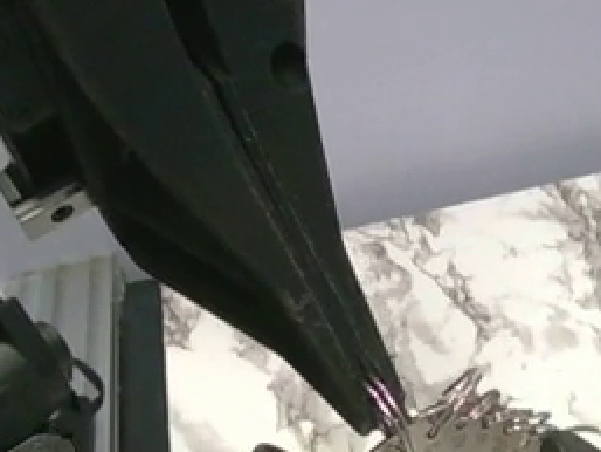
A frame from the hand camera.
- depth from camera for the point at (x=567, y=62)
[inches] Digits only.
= 30.8
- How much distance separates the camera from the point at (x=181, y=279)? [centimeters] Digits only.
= 21.9
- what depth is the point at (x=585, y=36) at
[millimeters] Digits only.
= 774
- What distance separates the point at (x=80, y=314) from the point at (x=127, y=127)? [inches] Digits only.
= 23.3
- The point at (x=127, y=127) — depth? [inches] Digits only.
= 6.7
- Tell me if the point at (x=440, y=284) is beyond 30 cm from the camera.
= yes
